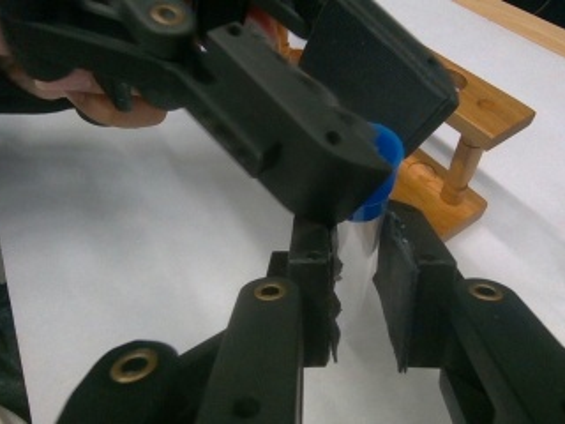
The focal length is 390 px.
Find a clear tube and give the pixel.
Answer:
(355, 242)

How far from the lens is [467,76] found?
0.661 ft

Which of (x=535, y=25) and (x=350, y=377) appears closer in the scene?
(x=350, y=377)

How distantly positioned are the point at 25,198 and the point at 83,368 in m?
0.143

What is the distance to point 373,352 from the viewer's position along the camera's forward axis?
19.8 centimetres

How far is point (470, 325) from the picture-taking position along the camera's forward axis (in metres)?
0.059

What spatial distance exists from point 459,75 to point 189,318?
20.2 centimetres

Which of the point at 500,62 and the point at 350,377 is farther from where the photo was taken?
the point at 500,62

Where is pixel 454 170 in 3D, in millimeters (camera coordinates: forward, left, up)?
(217, -101, 24)

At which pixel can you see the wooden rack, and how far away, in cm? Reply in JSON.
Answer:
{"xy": [474, 115], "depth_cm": 18.1}

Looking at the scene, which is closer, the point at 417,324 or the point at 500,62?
the point at 417,324

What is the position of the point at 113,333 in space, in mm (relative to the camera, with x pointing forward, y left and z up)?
(217, 91, -66)

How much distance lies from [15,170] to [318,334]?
31.3 cm

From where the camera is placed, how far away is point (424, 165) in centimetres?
25.9

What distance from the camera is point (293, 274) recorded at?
75 mm

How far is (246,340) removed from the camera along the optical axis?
0.194ft

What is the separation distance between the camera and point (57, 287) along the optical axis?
9.40 inches

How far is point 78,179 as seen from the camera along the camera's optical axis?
0.966 ft

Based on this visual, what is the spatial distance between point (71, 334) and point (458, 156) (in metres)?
0.236
